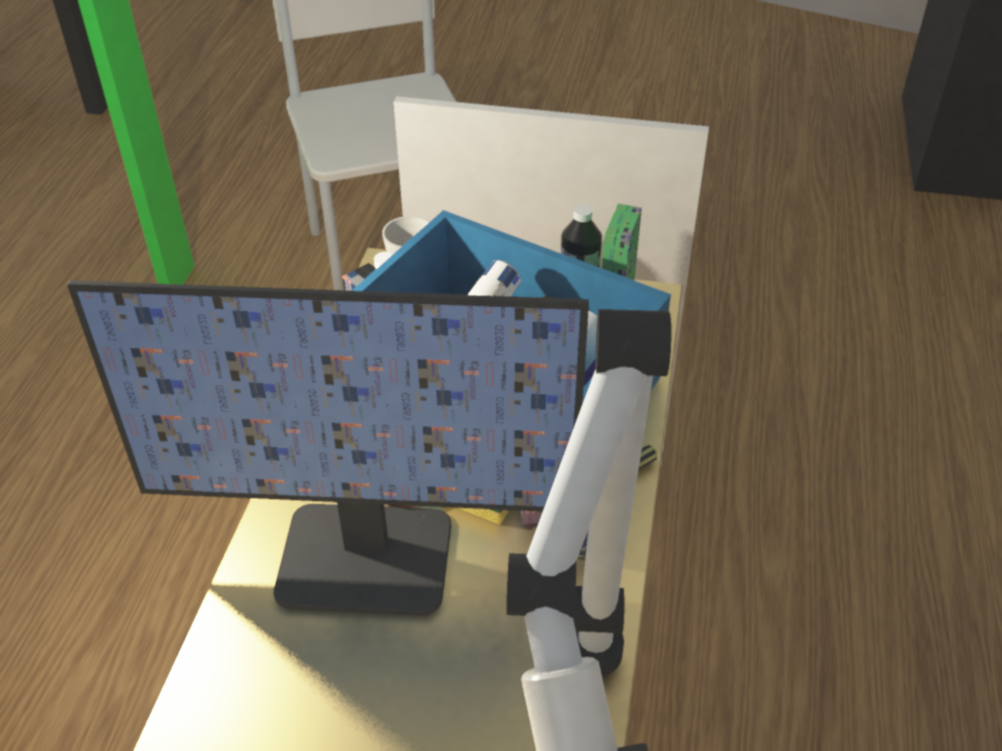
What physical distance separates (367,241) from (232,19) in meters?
1.592

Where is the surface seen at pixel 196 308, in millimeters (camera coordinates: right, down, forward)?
(-325, -71, 1181)

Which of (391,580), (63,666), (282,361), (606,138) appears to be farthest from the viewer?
(63,666)

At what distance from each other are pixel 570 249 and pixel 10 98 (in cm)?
292.4

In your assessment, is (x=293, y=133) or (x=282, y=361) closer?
(x=282, y=361)

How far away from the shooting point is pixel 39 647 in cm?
229.6

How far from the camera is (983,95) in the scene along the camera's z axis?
10.552 feet

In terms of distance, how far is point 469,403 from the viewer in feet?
4.115

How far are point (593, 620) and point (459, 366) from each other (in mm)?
337

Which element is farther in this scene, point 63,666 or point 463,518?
point 63,666

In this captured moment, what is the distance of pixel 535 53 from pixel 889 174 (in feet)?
4.533

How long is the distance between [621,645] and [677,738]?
0.906m

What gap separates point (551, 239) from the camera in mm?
2202

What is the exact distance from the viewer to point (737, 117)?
3.798 m

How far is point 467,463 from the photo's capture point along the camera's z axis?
1.326 metres

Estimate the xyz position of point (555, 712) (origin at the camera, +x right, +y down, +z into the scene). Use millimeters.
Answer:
(45, 278, 912)

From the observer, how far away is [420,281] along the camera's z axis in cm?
175.6

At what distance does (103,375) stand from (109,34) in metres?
1.615

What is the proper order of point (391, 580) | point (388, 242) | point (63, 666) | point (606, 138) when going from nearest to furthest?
point (391, 580) < point (388, 242) < point (606, 138) < point (63, 666)

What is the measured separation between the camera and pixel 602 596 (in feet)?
4.043

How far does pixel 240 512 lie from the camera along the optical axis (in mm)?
2553

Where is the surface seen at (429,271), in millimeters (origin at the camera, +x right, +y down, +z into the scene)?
(-115, -166, 1769)
